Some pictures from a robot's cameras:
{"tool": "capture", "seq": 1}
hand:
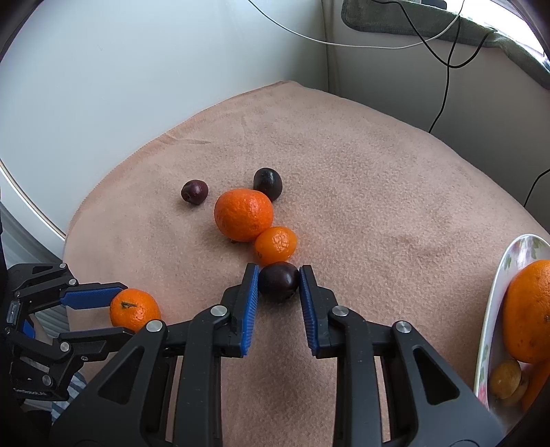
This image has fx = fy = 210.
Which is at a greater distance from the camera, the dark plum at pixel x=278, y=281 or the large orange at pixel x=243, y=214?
large orange
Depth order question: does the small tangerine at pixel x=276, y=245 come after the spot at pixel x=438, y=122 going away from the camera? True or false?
False
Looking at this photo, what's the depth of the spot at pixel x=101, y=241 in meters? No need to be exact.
0.17
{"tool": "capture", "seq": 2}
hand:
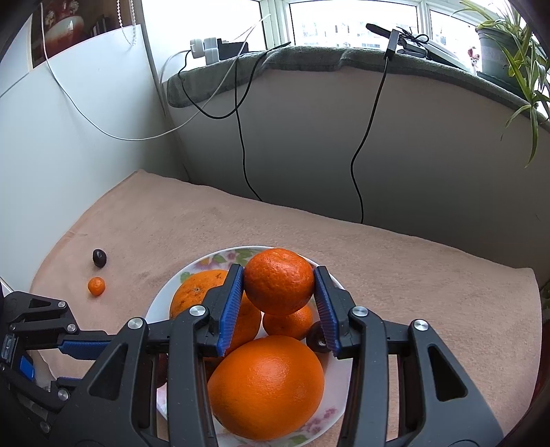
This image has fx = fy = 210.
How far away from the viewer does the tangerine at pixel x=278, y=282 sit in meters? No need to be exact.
0.10
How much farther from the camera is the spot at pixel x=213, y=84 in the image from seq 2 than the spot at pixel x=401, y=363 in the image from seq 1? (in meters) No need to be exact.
0.29
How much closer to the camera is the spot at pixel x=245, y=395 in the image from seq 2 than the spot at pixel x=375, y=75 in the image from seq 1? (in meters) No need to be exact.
0.24
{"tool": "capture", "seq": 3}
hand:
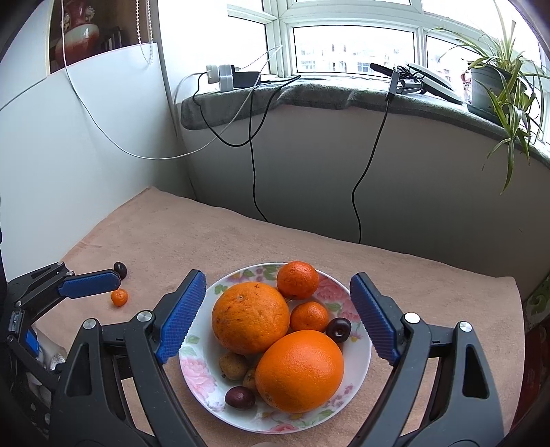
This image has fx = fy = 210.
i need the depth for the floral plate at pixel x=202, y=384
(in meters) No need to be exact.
0.13
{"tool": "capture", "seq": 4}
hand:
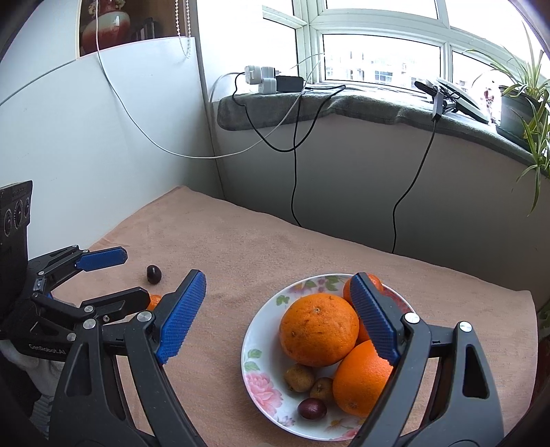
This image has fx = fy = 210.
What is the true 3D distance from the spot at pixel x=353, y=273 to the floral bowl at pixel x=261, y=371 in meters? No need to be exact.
0.17
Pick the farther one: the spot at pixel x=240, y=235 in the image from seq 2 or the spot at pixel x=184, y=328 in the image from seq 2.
spot at pixel x=240, y=235 in the image from seq 2
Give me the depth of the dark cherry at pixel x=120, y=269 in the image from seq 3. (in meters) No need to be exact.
0.26
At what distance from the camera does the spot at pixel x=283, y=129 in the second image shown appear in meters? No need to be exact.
0.34
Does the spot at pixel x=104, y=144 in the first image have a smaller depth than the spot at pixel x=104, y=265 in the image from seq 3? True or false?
True
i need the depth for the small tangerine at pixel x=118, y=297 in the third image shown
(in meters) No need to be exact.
0.22
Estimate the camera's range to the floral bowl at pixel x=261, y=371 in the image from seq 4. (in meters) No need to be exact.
0.15
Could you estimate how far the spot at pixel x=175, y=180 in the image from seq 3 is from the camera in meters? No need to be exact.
0.57
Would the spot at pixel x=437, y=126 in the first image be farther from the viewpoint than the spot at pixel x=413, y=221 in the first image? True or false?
True
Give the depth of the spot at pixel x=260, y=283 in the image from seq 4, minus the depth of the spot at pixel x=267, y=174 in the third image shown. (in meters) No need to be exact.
-0.19
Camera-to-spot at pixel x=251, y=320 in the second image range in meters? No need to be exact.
0.13
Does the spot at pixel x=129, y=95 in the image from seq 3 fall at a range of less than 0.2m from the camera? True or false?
False
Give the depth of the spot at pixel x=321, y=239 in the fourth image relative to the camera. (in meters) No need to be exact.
0.32
